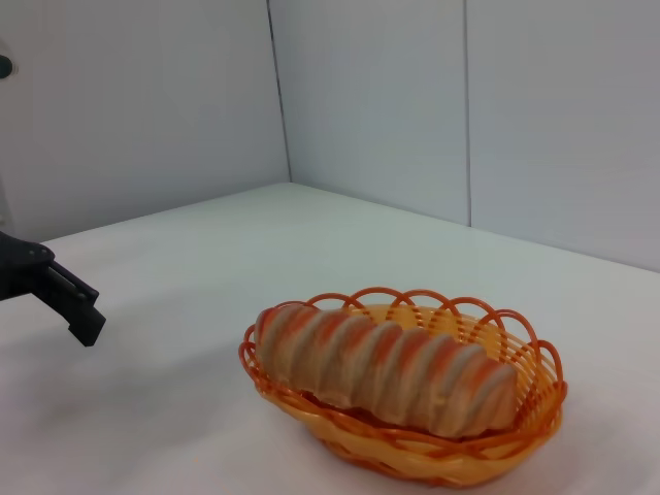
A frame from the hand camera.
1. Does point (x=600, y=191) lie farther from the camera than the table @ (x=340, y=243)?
No
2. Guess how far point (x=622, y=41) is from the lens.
47.5 cm
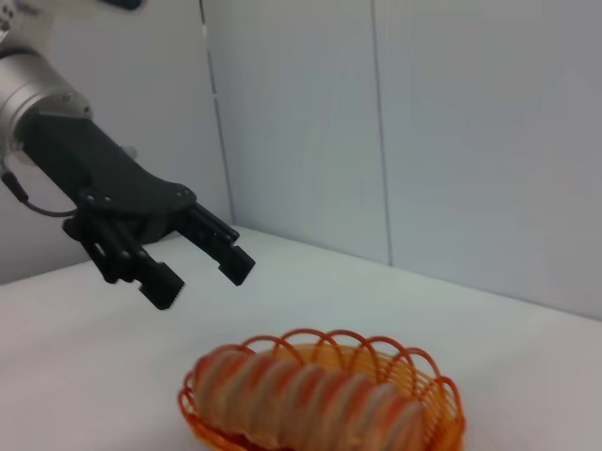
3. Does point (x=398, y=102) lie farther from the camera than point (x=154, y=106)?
No
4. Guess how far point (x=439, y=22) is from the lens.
54.2 cm
